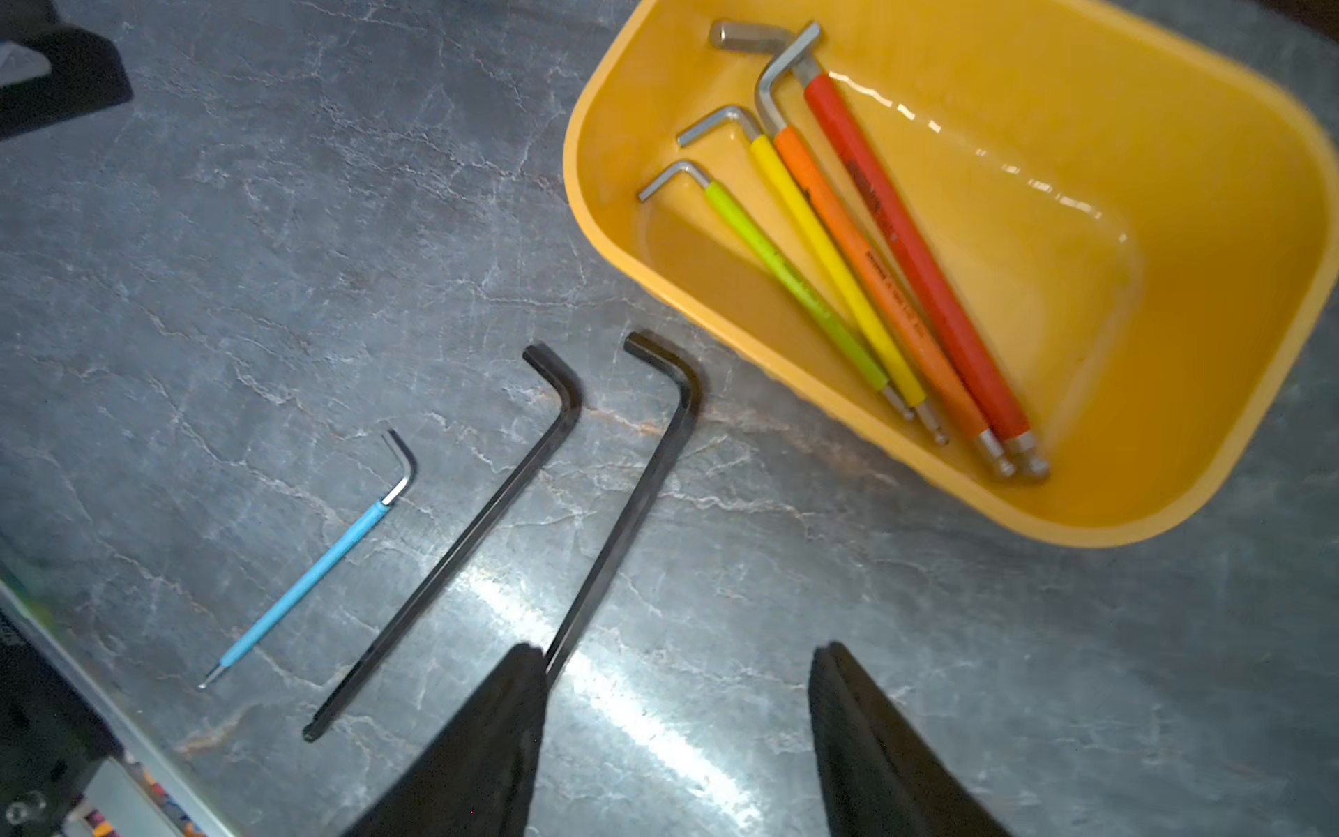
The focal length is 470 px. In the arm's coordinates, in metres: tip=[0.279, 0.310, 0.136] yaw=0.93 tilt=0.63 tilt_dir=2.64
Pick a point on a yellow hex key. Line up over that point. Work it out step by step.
Yellow hex key: pixel (764, 155)
Spot straight below the gripper: (700, 574)
Gap right in the picture: about 0.032 m
Gap up in the picture: about 0.184 m
Picture right, in the arm's axes = (cos(yaw), sin(yaw)) = (cos(0.93), sin(0.93)) = (0.598, 0.802)
Picture up, in the arm's axes = (-sin(yaw), cos(yaw)) = (-0.802, 0.598)
Move = gap right * picture right + gap up * picture up = 0.032 * (0.598, 0.802) + 0.184 * (-0.802, 0.598) = (-0.128, 0.136) m
New position = tip + move = (0.279, 0.310) + (-0.128, 0.136) = (0.151, 0.446) m
Length of the move = sqrt((-0.128)^2 + 0.136^2) = 0.187 m
Lined up already (within 0.02 m)? 0.187 >= 0.02, so no
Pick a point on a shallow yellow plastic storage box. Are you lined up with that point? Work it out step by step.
Shallow yellow plastic storage box: pixel (1118, 181)
Spot straight below the gripper: (700, 574)
Gap right in the picture: about 0.175 m
Gap up in the picture: about 0.154 m
Picture right, in the arm's axes = (cos(yaw), sin(yaw)) = (cos(0.93), sin(0.93)) = (0.598, 0.802)
Picture up, in the arm's axes = (-sin(yaw), cos(yaw)) = (-0.802, 0.598)
Move = gap right * picture right + gap up * picture up = 0.175 * (0.598, 0.802) + 0.154 * (-0.802, 0.598) = (-0.019, 0.232) m
New position = tip + move = (0.279, 0.310) + (-0.019, 0.232) = (0.260, 0.542) m
Length of the move = sqrt((-0.019)^2 + 0.232^2) = 0.233 m
Lined up (within 0.02 m)? 0.233 >= 0.02, so no
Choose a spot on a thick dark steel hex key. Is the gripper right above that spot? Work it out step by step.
Thick dark steel hex key: pixel (541, 358)
Spot straight below the gripper: (700, 574)
Gap right in the picture: about -0.078 m
Gap up in the picture: about 0.095 m
Picture right, in the arm's axes = (cos(yaw), sin(yaw)) = (cos(0.93), sin(0.93)) = (0.598, 0.802)
Picture up, in the arm's axes = (-sin(yaw), cos(yaw)) = (-0.802, 0.598)
Move = gap right * picture right + gap up * picture up = -0.078 * (0.598, 0.802) + 0.095 * (-0.802, 0.598) = (-0.123, -0.006) m
New position = tip + move = (0.279, 0.310) + (-0.123, -0.006) = (0.156, 0.304) m
Length of the move = sqrt((-0.123)^2 + (-0.006)^2) = 0.123 m
Lined up (within 0.02 m)? 0.123 >= 0.02, so no
